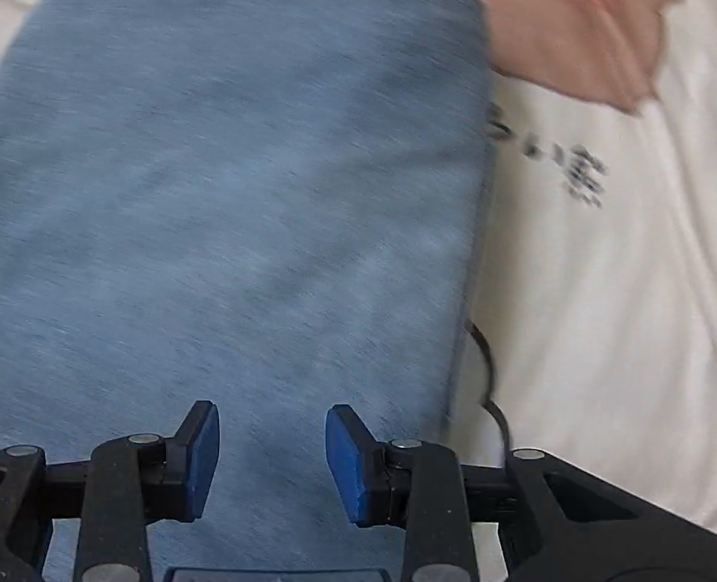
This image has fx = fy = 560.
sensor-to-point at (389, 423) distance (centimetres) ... 19.1
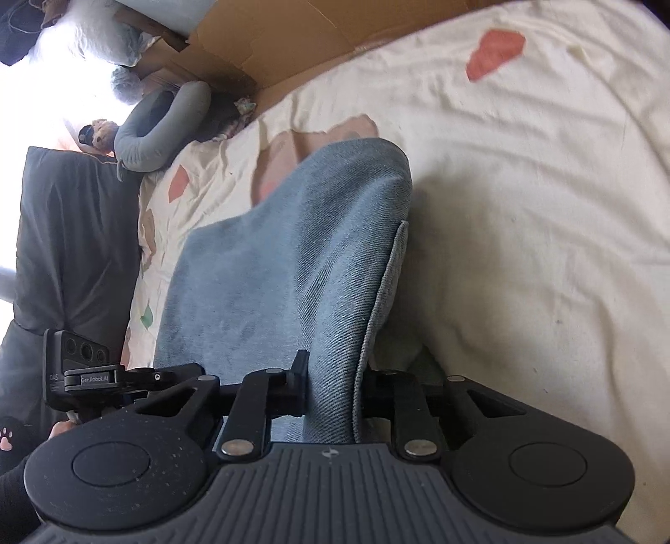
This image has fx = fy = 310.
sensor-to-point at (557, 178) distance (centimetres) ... 13.8
